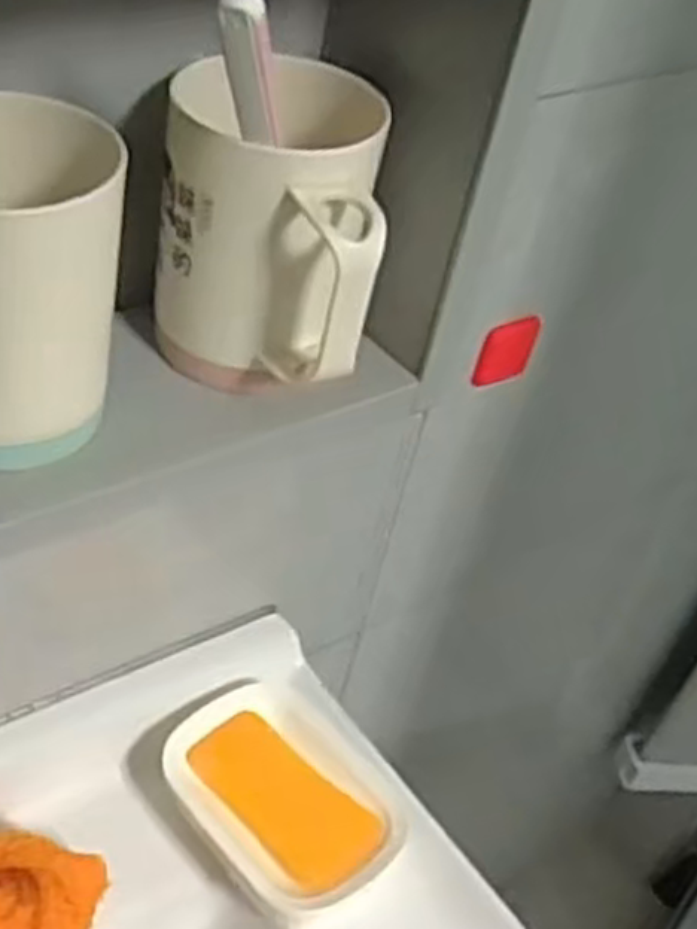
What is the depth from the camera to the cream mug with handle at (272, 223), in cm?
42.2
